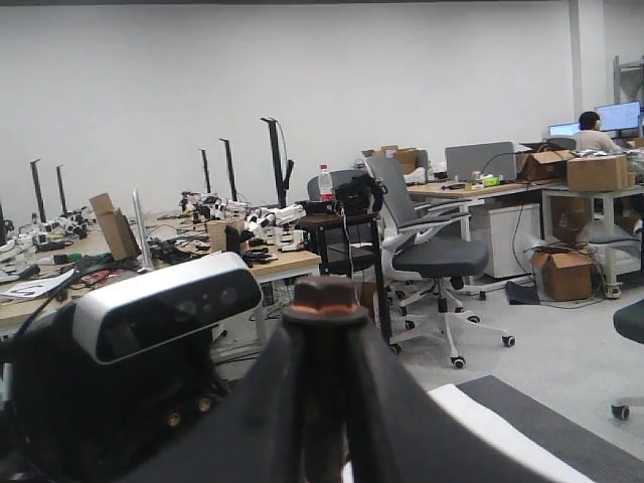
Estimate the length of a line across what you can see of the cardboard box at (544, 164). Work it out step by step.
Physical size ≈ 20.7 cm
Opposite edges: (542, 179), (546, 151)
Size in pixels = √((546 − 542)² + (179 − 151)²) = 28 px
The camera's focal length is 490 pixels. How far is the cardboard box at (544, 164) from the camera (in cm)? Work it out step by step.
Distance from the camera = focal length × physical size / size in pixels = 490 × 20.7 / 28 = 362.2 cm
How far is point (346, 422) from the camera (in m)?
0.110
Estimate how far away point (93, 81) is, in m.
4.190
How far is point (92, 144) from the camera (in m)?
4.208
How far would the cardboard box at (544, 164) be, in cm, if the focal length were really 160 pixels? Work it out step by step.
Distance from the camera = focal length × physical size / size in pixels = 160 × 20.7 / 28 = 118.3 cm
